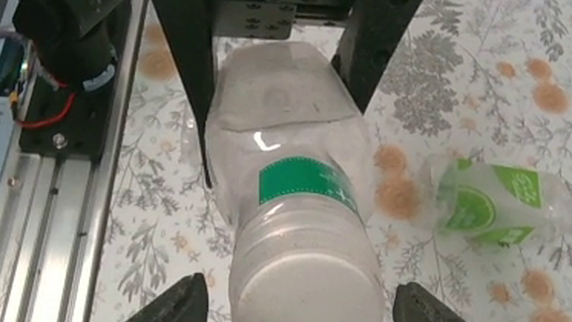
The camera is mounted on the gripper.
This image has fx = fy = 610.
Which way should a wrist camera swing, left or right, to re-center its view from the green label at x=295, y=174 to the bottle at x=503, y=204?
right
Which half of the picture (right or left) would you mask so that the bottle at x=503, y=204 disappears?
right
To touch the green label at x=295, y=174, would the camera have to travel farther than the bottle at x=503, y=204 is from it?
no
